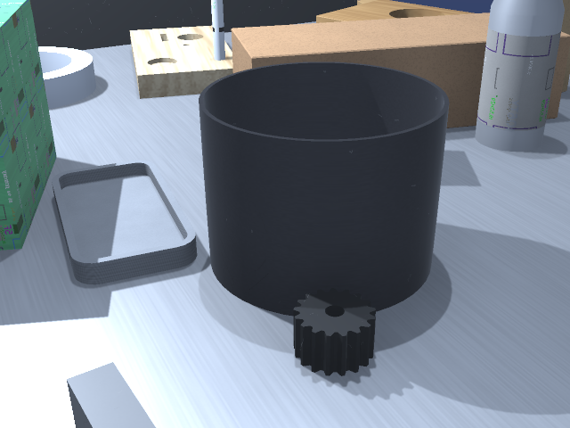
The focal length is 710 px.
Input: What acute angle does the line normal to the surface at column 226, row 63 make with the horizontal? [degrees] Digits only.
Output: 88
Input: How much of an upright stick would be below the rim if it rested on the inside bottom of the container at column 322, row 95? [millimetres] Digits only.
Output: 82
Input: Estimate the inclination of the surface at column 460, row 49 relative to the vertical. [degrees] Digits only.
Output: 0
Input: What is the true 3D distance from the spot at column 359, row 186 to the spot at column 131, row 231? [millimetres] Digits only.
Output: 146
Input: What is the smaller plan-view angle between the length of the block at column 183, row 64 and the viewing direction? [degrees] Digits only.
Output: 13
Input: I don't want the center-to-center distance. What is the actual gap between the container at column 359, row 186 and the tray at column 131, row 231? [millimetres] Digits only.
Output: 7
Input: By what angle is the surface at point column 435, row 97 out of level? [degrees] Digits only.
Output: 90
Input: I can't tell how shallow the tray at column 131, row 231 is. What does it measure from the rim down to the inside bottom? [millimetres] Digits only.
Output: 8
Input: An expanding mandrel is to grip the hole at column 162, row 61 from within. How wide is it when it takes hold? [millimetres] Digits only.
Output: 25
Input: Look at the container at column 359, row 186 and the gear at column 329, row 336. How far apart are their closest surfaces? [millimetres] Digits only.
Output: 5
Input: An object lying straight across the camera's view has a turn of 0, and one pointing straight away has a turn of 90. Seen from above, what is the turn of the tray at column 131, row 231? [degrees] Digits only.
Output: 68
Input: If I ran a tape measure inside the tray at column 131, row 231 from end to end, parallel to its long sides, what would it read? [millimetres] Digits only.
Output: 107
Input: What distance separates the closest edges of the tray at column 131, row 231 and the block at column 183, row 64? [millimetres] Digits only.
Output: 159
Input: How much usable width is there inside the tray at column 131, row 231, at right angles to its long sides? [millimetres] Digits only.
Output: 53
